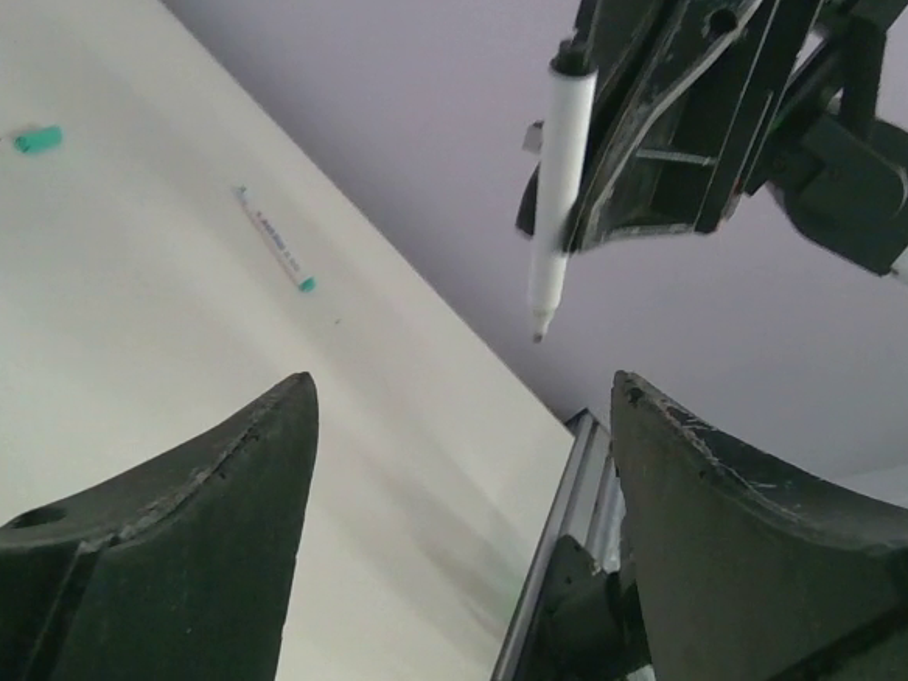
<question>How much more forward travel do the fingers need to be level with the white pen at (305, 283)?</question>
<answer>28.8 cm.</answer>
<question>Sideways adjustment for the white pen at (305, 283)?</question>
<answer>Left by 13.5 cm.</answer>
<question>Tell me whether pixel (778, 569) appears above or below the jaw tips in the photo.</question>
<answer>Below.</answer>
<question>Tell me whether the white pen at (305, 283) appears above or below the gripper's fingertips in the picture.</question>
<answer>Above.</answer>
